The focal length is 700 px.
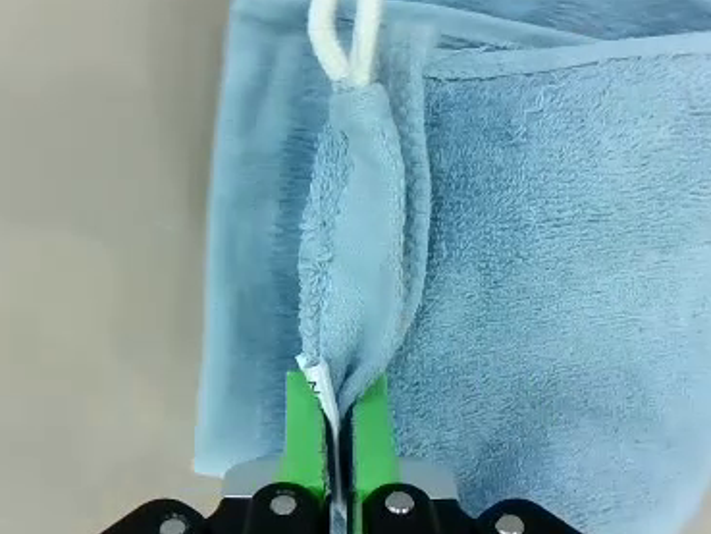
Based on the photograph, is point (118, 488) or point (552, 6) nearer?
point (552, 6)

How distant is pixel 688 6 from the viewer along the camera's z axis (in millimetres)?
168

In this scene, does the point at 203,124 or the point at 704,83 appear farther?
the point at 203,124

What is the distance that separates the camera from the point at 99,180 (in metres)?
0.20

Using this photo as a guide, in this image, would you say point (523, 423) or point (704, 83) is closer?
point (704, 83)

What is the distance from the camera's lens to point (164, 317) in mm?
217

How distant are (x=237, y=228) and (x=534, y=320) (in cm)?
8.7

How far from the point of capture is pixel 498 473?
0.671ft

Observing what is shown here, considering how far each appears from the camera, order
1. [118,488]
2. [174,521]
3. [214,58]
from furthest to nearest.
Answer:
[118,488]
[214,58]
[174,521]

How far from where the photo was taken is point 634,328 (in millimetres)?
190

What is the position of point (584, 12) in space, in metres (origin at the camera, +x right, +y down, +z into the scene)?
(0.059, -0.063, 0.162)

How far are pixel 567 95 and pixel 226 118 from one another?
8.8 centimetres

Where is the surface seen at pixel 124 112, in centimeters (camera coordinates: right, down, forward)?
(-6.6, -4.4, 18.8)

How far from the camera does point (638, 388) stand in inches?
7.73

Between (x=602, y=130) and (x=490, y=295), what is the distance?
53 millimetres

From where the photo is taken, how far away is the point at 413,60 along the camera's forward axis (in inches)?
6.36

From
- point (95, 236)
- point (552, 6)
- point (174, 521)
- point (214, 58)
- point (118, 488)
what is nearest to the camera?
point (174, 521)

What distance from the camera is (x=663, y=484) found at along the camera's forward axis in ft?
0.69

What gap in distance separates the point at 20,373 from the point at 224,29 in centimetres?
14.1

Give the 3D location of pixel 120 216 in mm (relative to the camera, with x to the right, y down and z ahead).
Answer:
(-71, -15, 202)

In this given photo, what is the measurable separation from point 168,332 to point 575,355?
125 millimetres

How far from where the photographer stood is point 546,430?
200mm
